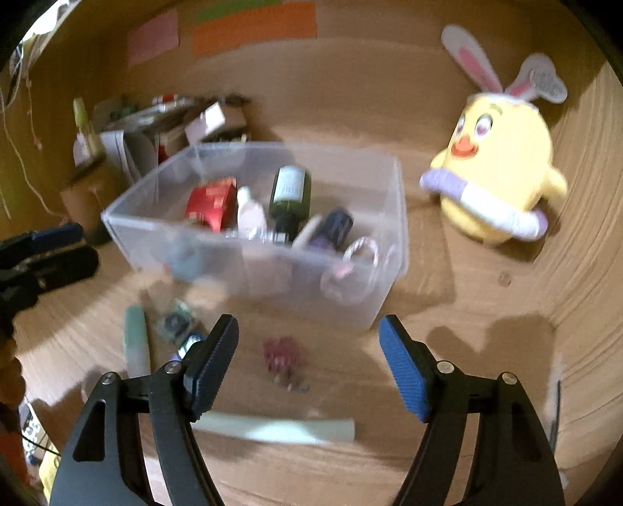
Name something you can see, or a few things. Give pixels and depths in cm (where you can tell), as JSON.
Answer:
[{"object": "dark green bottle", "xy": [289, 195], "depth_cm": 22.3}, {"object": "clear plastic bin", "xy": [389, 272]}, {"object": "yellow plush chick", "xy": [502, 175], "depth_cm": 15.8}, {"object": "pale tube", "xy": [280, 428], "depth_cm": 11.3}]

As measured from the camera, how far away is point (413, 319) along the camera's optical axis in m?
0.177

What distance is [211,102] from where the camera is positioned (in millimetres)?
280

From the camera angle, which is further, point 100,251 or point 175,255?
point 100,251

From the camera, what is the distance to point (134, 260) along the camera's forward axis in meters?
0.212

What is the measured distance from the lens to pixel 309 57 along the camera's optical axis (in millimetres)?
250

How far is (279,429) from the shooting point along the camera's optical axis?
113mm

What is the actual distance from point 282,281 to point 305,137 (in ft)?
0.912

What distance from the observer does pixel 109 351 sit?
0.151 meters

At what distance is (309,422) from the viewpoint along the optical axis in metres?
0.118

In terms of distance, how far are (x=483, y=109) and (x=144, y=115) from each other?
43.5 cm

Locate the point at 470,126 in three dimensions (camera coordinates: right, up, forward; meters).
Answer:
(0.173, 0.140, 0.183)

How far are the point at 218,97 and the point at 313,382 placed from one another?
419mm

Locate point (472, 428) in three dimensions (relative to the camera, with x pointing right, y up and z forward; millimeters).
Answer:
(116, -120, 106)

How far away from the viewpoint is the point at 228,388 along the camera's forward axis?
14.2cm

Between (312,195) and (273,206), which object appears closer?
(273,206)

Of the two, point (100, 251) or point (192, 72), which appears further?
point (192, 72)
